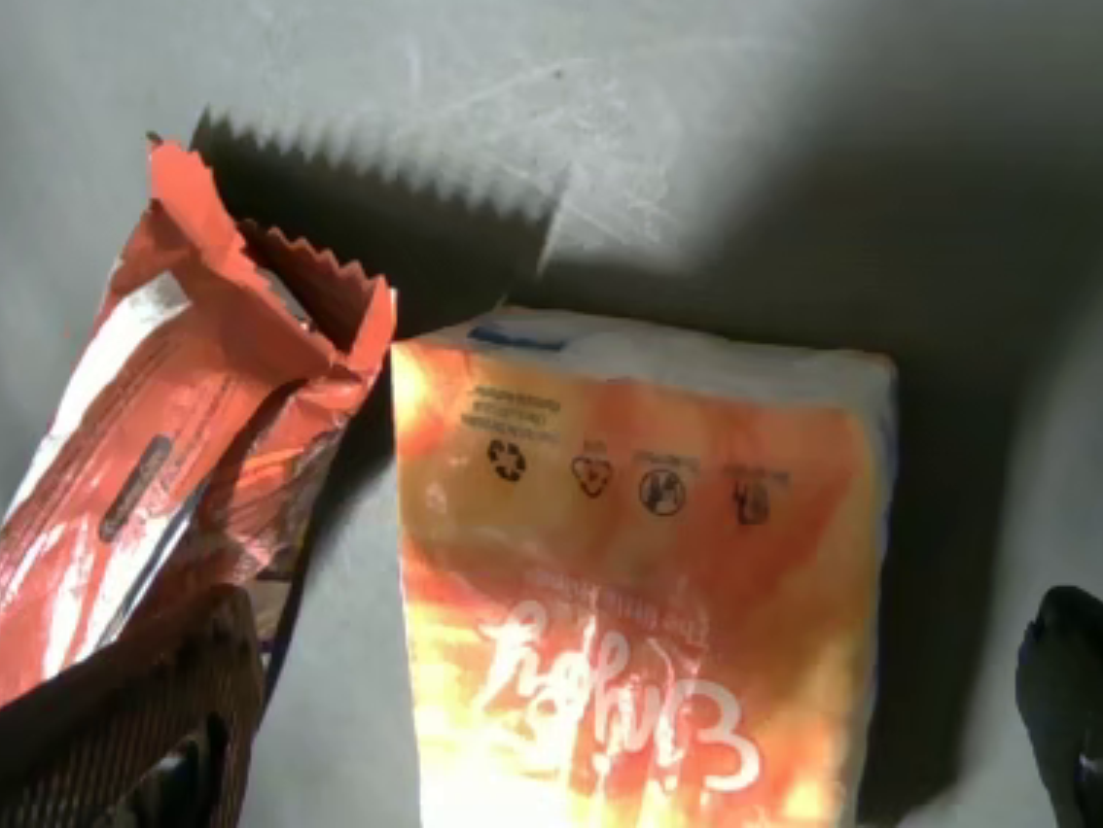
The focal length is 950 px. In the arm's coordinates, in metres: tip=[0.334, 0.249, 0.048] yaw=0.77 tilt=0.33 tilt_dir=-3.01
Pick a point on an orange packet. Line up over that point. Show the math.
Orange packet: at (646, 465)
Going straight down, the gripper lands at: (631, 633)
Gap right in the picture ≈ 0.000 m
Gap up in the picture ≈ 0.018 m
Picture right, in the arm's axes = (cos(yaw), sin(yaw)) = (cos(0.77), sin(0.77)) = (0.718, 0.696)
Picture up, in the arm's axes = (-sin(yaw), cos(yaw)) = (-0.696, 0.718)
Move = gap right × picture right + gap up × picture up = 0.000 × (0.718, 0.696) + 0.018 × (-0.696, 0.718) = (-0.013, 0.013) m
Target = tip + move = (0.334, 0.249) + (-0.013, 0.013) = (0.321, 0.262) m
Distance to move = √((-0.013)² + 0.013²) = 0.018 m
Lined up to begin with (within 0.02 m)? 0.018 < 0.02, so yes
